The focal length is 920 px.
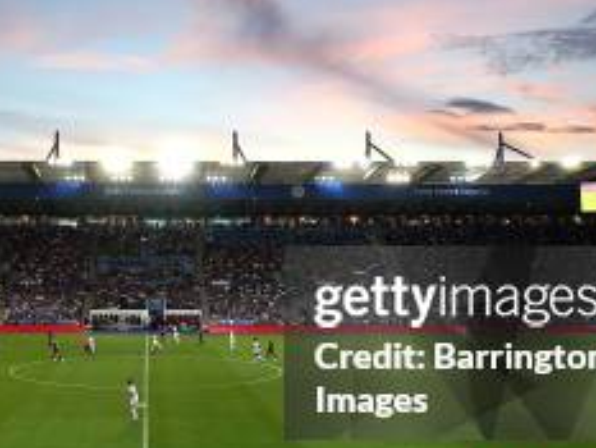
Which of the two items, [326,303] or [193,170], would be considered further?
[193,170]

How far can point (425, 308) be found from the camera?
11782mm

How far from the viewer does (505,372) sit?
43.3ft

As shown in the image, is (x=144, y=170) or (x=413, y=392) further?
(x=144, y=170)

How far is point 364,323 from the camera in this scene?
1193 centimetres

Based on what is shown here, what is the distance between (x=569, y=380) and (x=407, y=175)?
63.4 m

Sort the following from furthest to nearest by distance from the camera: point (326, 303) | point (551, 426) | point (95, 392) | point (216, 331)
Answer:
point (216, 331)
point (95, 392)
point (551, 426)
point (326, 303)

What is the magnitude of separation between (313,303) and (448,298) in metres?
1.79

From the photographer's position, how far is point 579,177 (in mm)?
79155

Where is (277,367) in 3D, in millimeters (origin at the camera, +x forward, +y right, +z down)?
(48802, -1177, 7521)

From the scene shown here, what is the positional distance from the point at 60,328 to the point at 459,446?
4778 centimetres

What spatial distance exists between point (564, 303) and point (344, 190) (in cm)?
6765

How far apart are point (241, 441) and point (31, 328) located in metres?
45.9

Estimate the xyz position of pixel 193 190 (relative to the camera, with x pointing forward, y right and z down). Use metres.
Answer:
(79.07, -9.13, -2.87)

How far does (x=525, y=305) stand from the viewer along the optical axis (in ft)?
40.6

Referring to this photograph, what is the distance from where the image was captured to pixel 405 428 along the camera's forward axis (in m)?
13.5

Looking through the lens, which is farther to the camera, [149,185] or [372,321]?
[149,185]

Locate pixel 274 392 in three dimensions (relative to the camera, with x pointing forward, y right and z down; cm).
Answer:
(3912, -105, 711)

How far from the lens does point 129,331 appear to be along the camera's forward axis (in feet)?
232

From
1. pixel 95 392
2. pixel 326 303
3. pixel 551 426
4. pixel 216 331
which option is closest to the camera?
pixel 326 303

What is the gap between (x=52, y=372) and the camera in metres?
43.7

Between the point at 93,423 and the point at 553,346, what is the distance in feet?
68.7

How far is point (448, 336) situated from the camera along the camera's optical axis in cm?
1184
